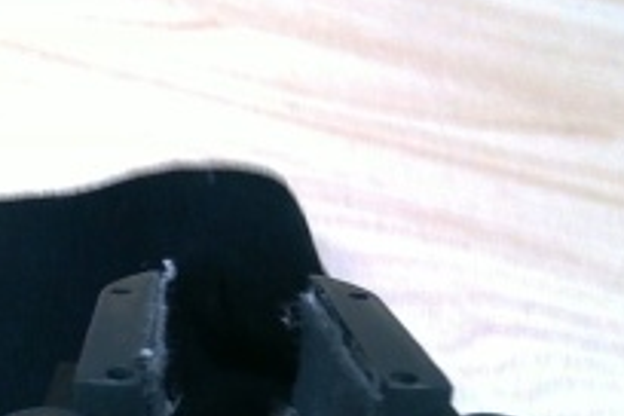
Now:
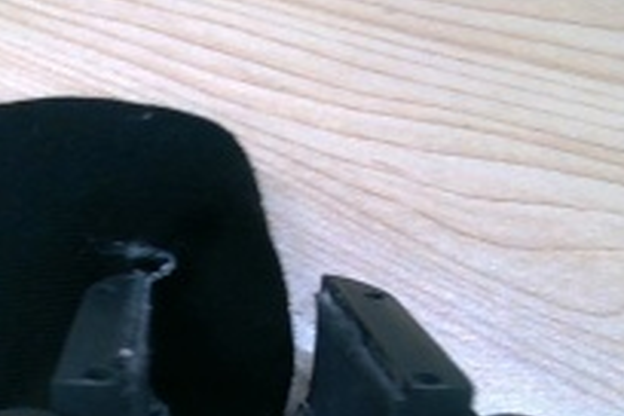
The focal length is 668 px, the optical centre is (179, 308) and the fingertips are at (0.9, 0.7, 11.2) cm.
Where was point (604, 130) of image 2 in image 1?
[455, 204]
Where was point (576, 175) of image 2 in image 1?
[431, 241]
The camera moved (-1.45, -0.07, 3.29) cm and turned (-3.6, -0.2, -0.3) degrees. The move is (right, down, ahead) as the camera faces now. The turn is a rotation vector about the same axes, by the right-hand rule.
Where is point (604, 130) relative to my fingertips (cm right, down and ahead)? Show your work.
In image 1: (455, 204)
Lens distortion: small
Without the rotation = (455, 204) rotated by (3.6, 0.2, 0.3) degrees = (462, 162)
Parallax in x = 462 - 604 = -142 px
Pixels from centre = 462 - 179 = 283 px
Depth = (focal length * move right - pixels from centre * move ahead) / parallax = (668 * (-1.45) - 283 * 3.29) / (-142) = (-968.6 - 931.07) / (-142) = -1899.67 / (-142) = 13.4 cm
Right of the camera = (x - centre x) * depth / focal length = (604 - 179) * 13.4 / 668 = 8.5 cm
Down from the camera = (y - centre y) * depth / focal length = (130 - 308) * 13.4 / 668 = -3.6 cm
From the fingertips = (right, down, depth) - fingertips = (8.5, -3.6, 13.4) - (0.9, 0.7, 11.2) = (7.6, -4.3, 2.2) cm
Would the fingertips close on that exact spot? no
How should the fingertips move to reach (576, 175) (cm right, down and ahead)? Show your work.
In image 1: (431, 241)
Lens distortion: small
Without the rotation = (431, 241) rotated by (3.6, 0.2, 0.3) degrees = (436, 200)
Parallax in x = 436 - 576 = -140 px
Pixels from centre = 436 - 179 = 257 px
Depth = (focal length * move right - pixels from centre * move ahead) / parallax = (668 * (-1.45) - 257 * 3.29) / (-140) = (-968.6 - 845.53) / (-140) = -1814.13 / (-140) = 13.0 cm
Right of the camera = (x - centre x) * depth / focal length = (576 - 179) * 13.0 / 668 = 7.7 cm
Down from the camera = (y - centre y) * depth / focal length = (175 - 308) * 13.0 / 668 = -2.6 cm
From the fingertips = (right, down, depth) - fingertips = (7.7, -2.6, 13.0) - (0.9, 0.7, 11.2) = (6.8, -3.3, 1.8) cm
Would the fingertips close on that exact spot? no
